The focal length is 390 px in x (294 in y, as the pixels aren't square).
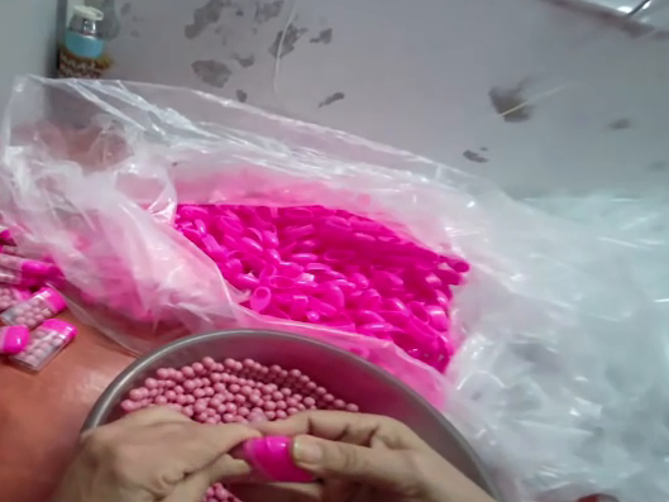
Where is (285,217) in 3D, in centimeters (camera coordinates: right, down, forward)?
(-6.4, -5.9, 54.8)

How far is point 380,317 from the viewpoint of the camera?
48.3 centimetres

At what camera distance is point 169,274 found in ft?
1.20

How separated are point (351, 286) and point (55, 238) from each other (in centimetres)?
34.3

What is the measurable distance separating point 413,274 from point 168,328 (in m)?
0.31

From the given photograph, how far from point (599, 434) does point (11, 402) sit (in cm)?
55.3

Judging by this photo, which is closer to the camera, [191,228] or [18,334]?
[18,334]

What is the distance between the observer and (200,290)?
375 millimetres

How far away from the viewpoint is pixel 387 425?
0.23 metres

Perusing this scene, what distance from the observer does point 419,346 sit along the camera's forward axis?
1.600ft

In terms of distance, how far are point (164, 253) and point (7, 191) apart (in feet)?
0.61

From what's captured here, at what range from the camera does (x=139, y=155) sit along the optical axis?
468 millimetres

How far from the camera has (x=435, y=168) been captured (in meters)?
0.60

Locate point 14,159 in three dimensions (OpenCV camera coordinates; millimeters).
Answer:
(-344, -150, 371)

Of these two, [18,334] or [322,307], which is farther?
[322,307]

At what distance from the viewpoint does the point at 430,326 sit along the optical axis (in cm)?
49.8

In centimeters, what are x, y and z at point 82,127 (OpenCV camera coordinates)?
(-31.4, -22.3, 46.8)

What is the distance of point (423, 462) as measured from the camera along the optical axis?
0.636 feet

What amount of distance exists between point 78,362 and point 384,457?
0.956 ft

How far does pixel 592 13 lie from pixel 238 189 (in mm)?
527
